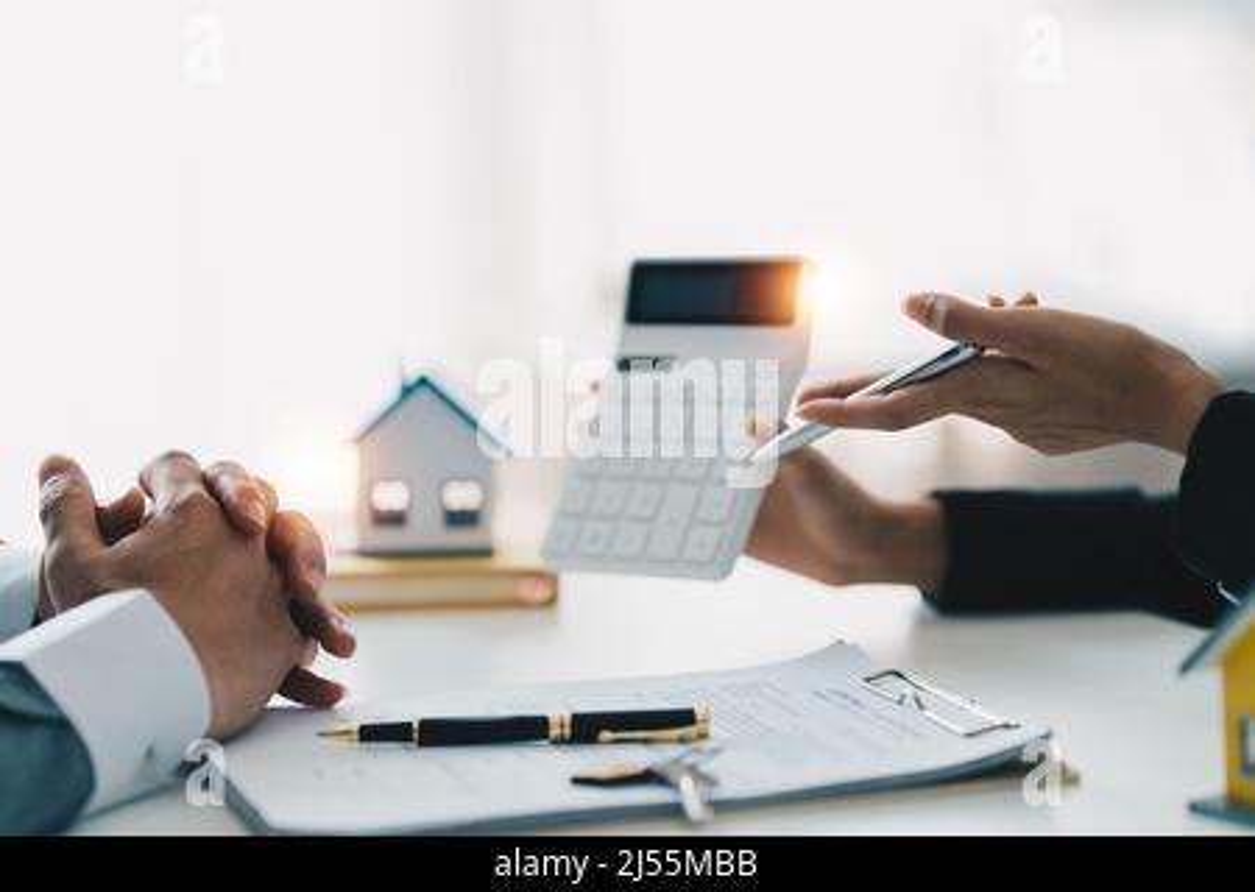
<question>Would the key seen at (665, 773) go between two walls 4.5 cm apart?</question>
<answer>yes</answer>
<question>the silver pen seen at (874, 388) or the clipboard seen at (534, 781) nearer to camera
Tell me briefly.</question>
<answer>The clipboard.</answer>
<question>Work out how long the clipboard seen at (534, 781) is. No need to be exact. Answer in a sentence.</question>
<answer>It measures roughly 27 cm.</answer>
<question>Which would be longer on a tape measure, the key seen at (665, 773) or the calculator seen at (676, 452)? Answer in a sentence.</question>
<answer>That's the calculator.</answer>
<question>depth check: the calculator seen at (676, 452) vs the black clipboard clip seen at (935, 703), which is farther
Answer in a sentence.</question>
<answer>My answer is the calculator.</answer>
<question>How far is the silver pen seen at (874, 388) away from the black clipboard clip seen at (935, 703)? No need to be exact. Answer in a sentence.</question>
<answer>They're about 18 cm apart.</answer>
